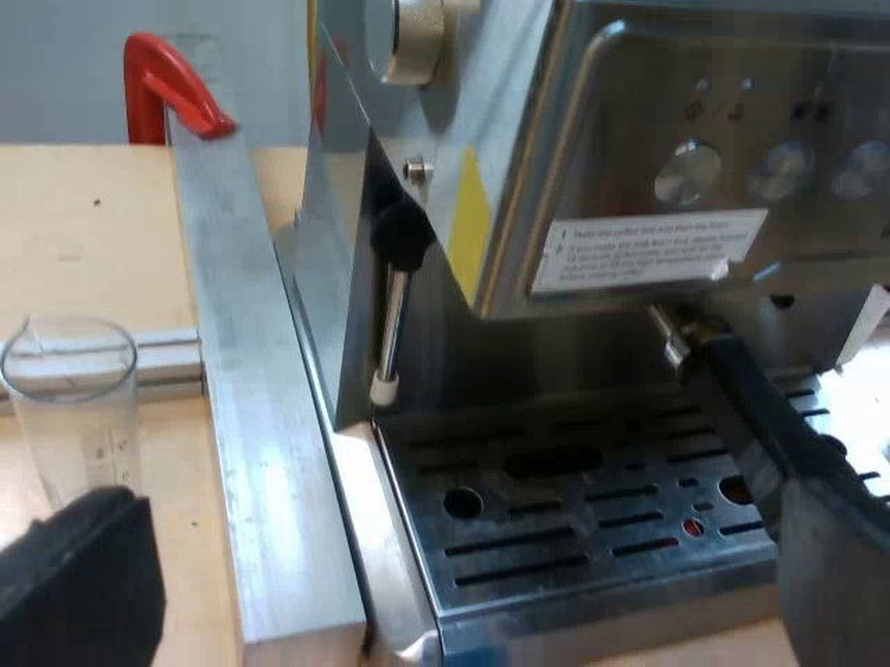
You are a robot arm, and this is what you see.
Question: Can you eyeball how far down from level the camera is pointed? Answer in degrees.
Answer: 41

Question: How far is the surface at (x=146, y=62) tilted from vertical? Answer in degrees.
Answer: 6

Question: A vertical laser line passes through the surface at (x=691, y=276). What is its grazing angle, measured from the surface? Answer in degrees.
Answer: 0

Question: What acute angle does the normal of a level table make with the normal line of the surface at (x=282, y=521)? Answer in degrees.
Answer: 1

